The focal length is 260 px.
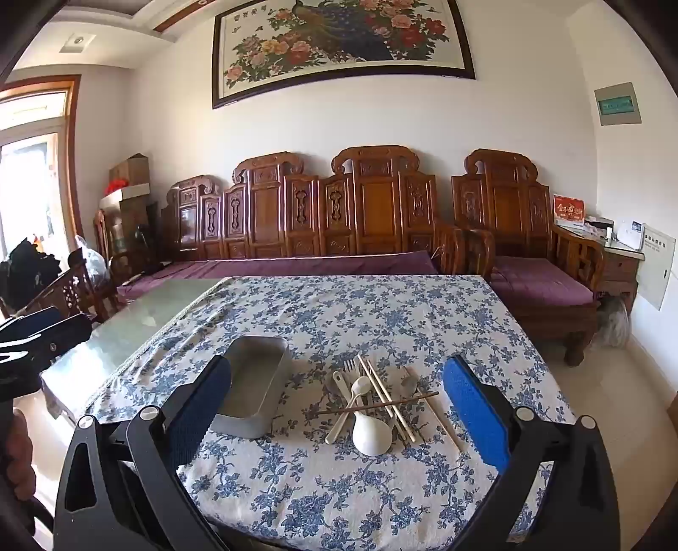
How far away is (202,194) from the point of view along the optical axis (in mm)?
1684

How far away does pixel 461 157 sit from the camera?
4.327 ft

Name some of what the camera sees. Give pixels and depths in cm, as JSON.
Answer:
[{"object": "dark chopstick", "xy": [382, 405], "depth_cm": 37.1}, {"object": "metal spoon", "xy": [409, 384], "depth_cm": 41.2}, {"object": "table", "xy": [126, 326], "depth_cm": 67.1}, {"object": "white spoon", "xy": [372, 432], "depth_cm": 31.6}, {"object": "fork", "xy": [350, 367], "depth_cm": 48.7}, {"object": "carved wooden sofa", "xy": [339, 221], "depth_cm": 152.3}]

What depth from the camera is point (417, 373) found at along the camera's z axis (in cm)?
45.1

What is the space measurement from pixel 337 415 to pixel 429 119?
1.604m

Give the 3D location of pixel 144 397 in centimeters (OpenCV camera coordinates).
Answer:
(-39.8, 23.1, 39.4)

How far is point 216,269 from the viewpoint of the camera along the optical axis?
1.498 metres

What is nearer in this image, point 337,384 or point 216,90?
point 337,384

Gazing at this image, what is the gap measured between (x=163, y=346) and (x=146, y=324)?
0.205 m

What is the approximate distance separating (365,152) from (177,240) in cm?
157.0

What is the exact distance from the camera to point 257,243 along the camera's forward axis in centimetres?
165.6

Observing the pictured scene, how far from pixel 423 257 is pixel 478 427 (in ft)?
4.454

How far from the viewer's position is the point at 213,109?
1456 mm

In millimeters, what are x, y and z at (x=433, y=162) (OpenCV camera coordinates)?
(579, -741, 1373)

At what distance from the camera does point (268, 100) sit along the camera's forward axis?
1.390 metres

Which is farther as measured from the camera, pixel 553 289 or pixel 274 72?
pixel 274 72

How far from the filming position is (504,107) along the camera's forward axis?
1.103 meters

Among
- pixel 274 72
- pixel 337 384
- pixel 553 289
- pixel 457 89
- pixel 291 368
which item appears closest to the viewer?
pixel 337 384
